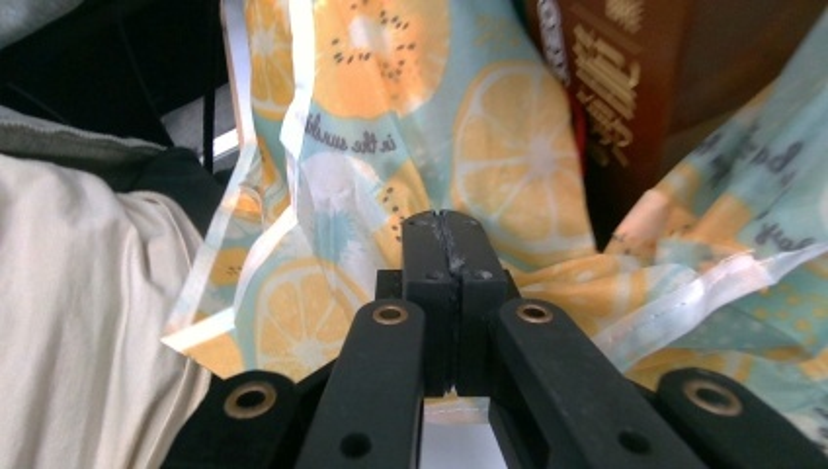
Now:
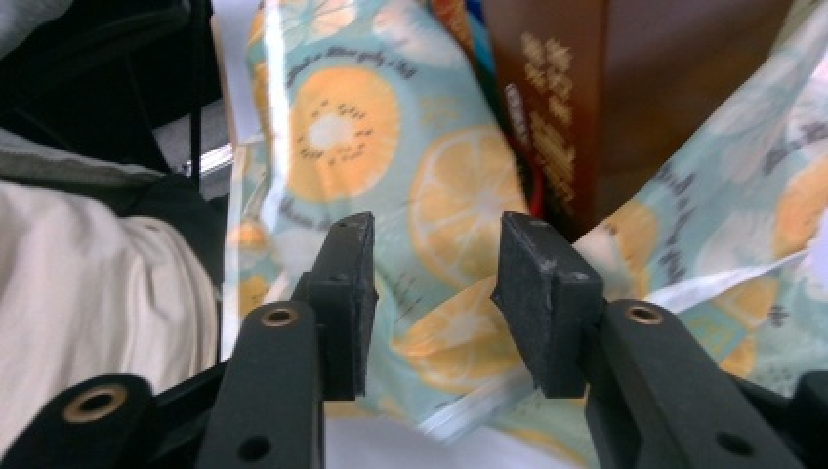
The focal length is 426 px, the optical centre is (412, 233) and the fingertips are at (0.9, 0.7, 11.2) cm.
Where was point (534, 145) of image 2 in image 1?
[577, 76]
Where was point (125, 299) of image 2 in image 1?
[119, 272]
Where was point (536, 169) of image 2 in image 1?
[578, 108]
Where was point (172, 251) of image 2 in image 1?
[171, 222]
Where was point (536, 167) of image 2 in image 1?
[579, 105]
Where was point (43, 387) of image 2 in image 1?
[30, 363]
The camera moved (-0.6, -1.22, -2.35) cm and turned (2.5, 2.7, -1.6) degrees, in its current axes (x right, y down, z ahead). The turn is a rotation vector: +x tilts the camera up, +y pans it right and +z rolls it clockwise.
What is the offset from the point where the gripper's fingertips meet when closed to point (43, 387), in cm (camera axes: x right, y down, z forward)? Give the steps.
In image 1: (30, 363)
Lens distortion: small
With the camera's turn undone = (30, 363) rotated by (-2.5, -2.7, 1.6) degrees = (-18, 378)
Disparity in x = -18 - 43 = -61 px
Pixels from centre = -18 - 412 = -430 px
Depth = (focal length · move right - pixels from centre · move ahead) / disparity = (426 · (-0.6) - (-430) · (-2.35)) / (-61) = (-255.6 - 1010.5) / (-61) = -1266.1 / (-61) = 20.8 cm
Right of the camera ≈ -18.2 cm
Down from the camera ≈ 7.6 cm
From the fingertips = (right, down, depth) - fingertips = (-18.2, 7.6, 20.8) - (0.9, 0.7, 11.2) = (-19.1, 6.9, 9.6) cm
Between the fingers? no
